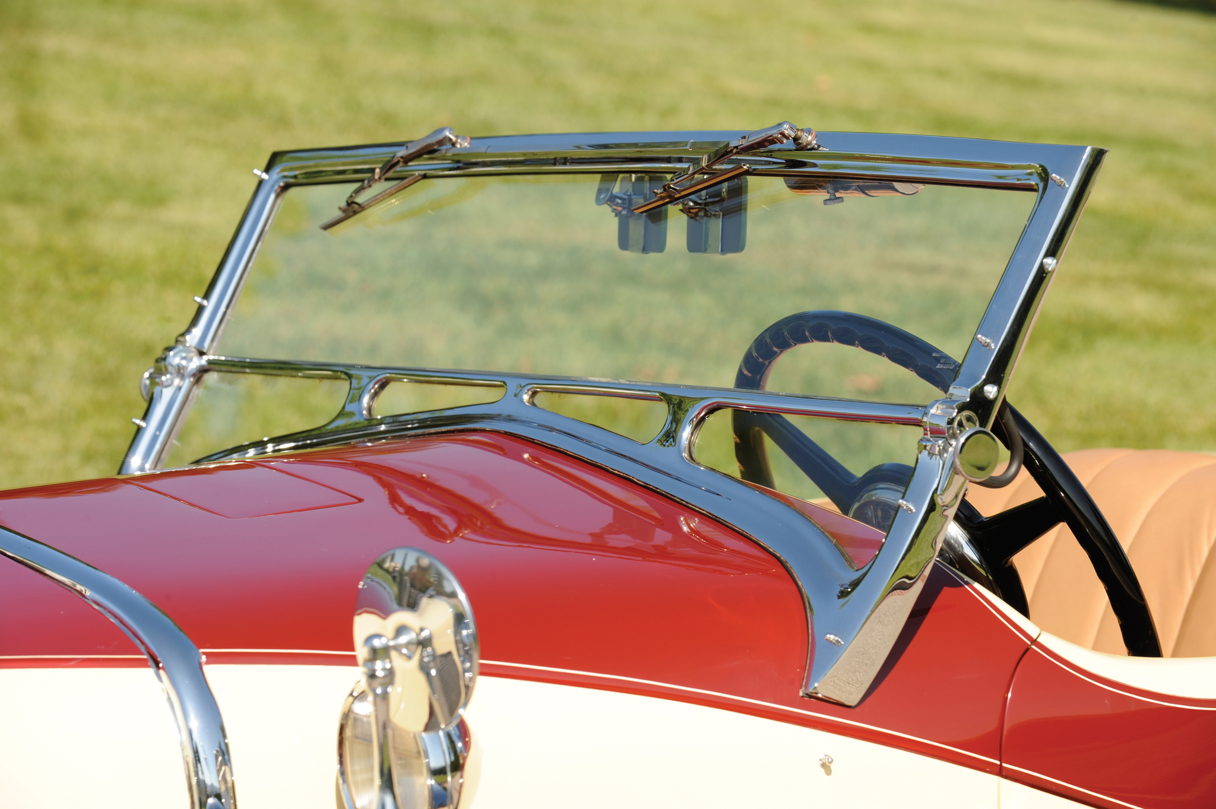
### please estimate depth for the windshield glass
I'd estimate 199 centimeters.

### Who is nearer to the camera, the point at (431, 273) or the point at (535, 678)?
The point at (535, 678), I think.

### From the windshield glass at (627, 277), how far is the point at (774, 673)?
68 centimeters

